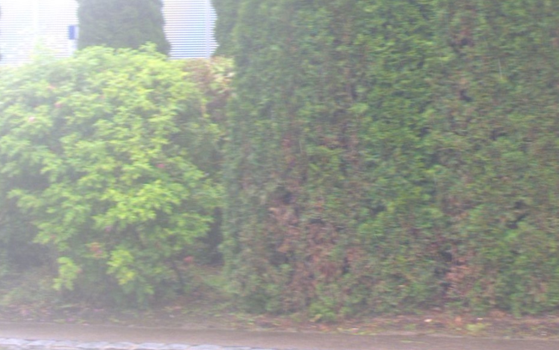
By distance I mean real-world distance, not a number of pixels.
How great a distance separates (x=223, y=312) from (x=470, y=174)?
2068mm

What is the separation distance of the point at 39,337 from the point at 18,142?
1.42 m

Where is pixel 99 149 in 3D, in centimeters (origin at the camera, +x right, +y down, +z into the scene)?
(-116, -16, 1330)

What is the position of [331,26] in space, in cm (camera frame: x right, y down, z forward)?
(32, -91, 1276)

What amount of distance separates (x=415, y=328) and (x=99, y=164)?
2.30 meters

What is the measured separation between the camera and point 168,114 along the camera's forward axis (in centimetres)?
1344

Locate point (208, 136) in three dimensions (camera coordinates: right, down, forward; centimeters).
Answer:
(-48, -26, 1380)

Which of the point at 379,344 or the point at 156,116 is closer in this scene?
the point at 379,344

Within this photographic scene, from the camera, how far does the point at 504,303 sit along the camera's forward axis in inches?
497

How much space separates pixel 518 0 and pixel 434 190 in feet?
4.13

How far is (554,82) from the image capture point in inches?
487

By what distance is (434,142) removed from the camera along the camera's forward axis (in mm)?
12657

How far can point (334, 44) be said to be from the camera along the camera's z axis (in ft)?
41.9

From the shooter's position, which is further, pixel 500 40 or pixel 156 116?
pixel 156 116

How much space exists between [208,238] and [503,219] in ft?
6.70

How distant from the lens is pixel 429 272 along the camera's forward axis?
12710 mm

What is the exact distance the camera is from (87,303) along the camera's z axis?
14.0m

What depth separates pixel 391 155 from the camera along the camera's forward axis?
41.8 ft

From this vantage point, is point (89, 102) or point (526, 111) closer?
point (526, 111)

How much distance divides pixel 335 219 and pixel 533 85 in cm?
148

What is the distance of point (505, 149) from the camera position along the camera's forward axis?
12.5 meters
